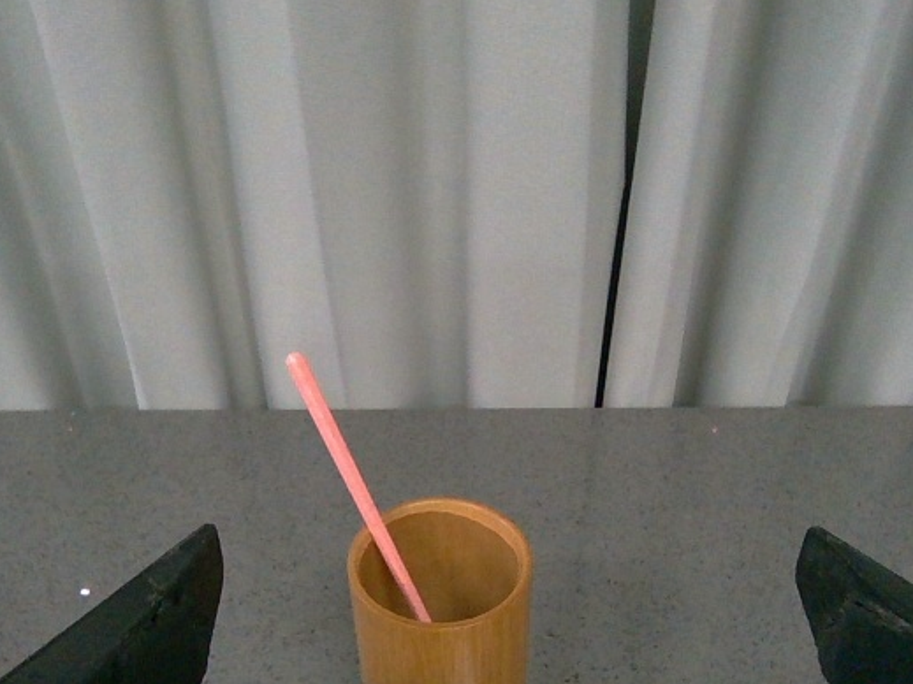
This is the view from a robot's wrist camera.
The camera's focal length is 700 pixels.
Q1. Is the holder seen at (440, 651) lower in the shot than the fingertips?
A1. Yes.

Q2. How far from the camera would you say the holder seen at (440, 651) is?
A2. 28.4 cm.

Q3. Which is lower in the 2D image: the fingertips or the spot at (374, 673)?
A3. The spot at (374, 673).

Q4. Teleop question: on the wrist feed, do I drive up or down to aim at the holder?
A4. Down.

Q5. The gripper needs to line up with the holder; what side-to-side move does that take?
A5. 0.8 cm left.

